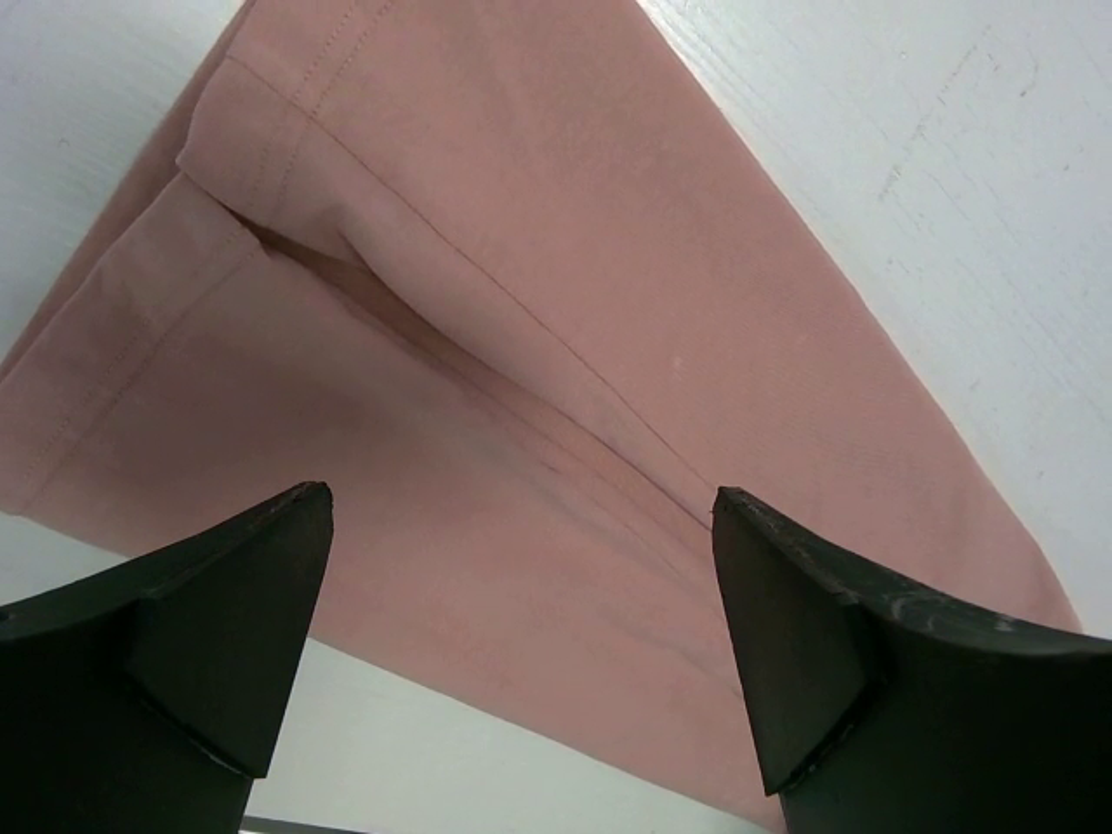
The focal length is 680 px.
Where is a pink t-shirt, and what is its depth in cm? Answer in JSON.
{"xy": [574, 348], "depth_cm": 24.7}
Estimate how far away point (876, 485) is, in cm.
32.5
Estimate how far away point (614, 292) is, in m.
0.241
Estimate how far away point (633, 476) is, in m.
0.282
